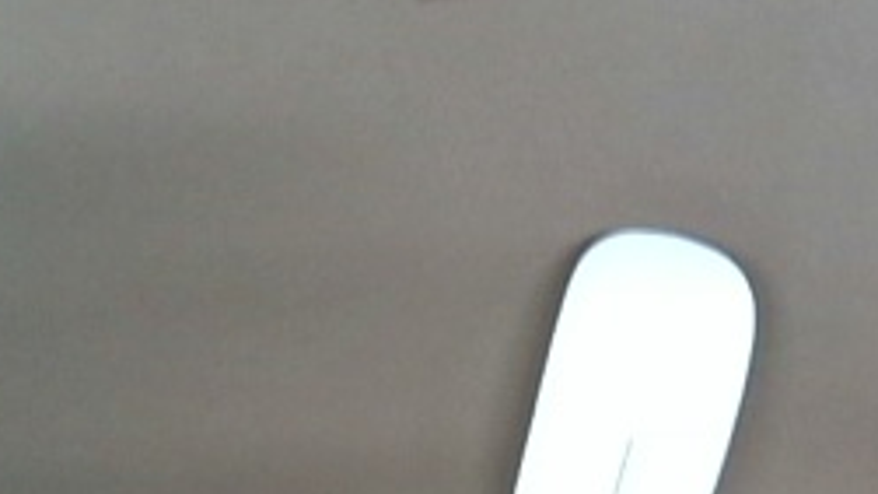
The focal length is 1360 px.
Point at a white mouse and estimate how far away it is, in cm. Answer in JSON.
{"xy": [638, 408], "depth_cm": 40.2}
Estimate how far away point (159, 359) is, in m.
0.403
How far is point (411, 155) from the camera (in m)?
0.390
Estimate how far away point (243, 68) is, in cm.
37.9
